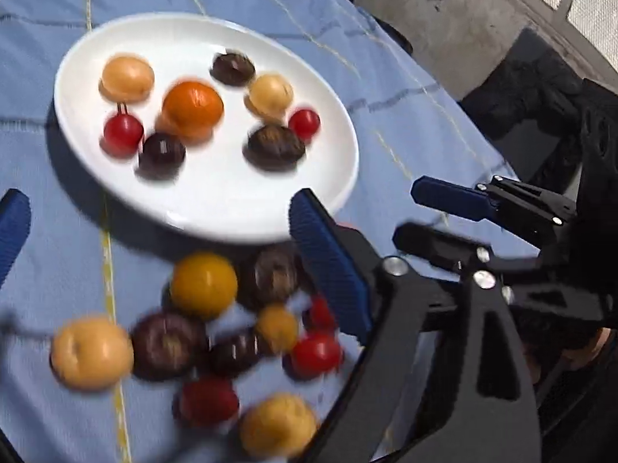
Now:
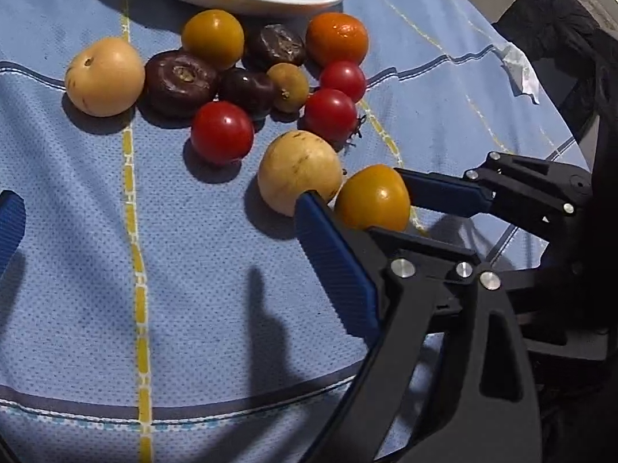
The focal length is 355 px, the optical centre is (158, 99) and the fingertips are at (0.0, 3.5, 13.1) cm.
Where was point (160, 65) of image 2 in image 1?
[149, 338]
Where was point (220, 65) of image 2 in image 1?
[209, 318]
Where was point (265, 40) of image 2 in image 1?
[259, 278]
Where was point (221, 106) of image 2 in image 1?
[209, 391]
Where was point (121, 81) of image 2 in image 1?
[109, 372]
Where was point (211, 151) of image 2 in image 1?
[198, 422]
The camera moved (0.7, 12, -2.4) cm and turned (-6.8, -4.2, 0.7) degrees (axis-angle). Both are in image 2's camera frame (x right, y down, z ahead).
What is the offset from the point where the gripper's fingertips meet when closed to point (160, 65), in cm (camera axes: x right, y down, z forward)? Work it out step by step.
Same point in image 1: (149, 338)
Lens distortion: too large to triangulate
Depth ~ 18.7 cm
Right of the camera = (x - centre x) * depth / focal length = (160 - 158) * 18.7 / 355 = 0.1 cm
Down from the camera = (y - centre y) * depth / focal length = (65 - 99) * 18.7 / 355 = -1.8 cm
From the fingertips = (right, down, depth) - fingertips = (0.1, -1.8, 18.7) - (0.0, 3.5, 13.1) = (0.1, -5.3, 5.6) cm
Between the fingers? no
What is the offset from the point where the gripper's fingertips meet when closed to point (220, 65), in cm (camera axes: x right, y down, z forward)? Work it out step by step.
Same point in image 1: (209, 318)
Lens distortion: too large to triangulate
Depth ~ 20.5 cm
Right of the camera = (x - centre x) * depth / focal length = (220 - 158) * 20.5 / 355 = 3.6 cm
Down from the camera = (y - centre y) * depth / focal length = (65 - 99) * 20.5 / 355 = -2.0 cm
From the fingertips = (right, down, depth) - fingertips = (3.6, -2.0, 20.5) - (0.0, 3.5, 13.1) = (3.6, -5.5, 7.4) cm
Between the fingers? no
